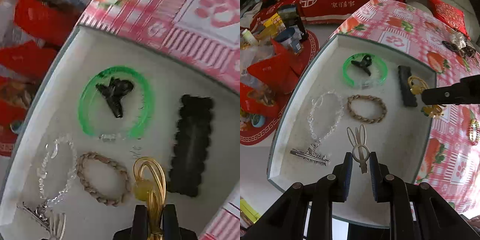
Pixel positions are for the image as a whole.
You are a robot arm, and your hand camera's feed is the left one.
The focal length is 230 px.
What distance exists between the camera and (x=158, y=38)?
21.7 cm

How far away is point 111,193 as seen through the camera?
20.4cm

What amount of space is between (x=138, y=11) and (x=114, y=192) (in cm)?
19.7

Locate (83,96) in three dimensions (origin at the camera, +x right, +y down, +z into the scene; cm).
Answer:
(-3.7, -2.4, 22.5)

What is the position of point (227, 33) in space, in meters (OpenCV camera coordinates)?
(0.095, -0.084, 0.182)

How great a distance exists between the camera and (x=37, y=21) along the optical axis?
41.4cm

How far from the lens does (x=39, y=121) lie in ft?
0.837

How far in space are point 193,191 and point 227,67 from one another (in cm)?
11.0

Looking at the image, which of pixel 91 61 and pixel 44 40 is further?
pixel 44 40

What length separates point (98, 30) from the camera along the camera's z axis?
210 millimetres

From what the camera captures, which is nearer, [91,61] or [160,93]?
[160,93]

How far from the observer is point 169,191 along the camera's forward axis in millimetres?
176

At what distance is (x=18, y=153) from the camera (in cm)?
25.1

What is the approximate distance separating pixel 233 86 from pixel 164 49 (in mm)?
76

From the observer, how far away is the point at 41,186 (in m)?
0.252

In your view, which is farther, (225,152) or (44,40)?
(44,40)

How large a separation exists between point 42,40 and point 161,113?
0.323m
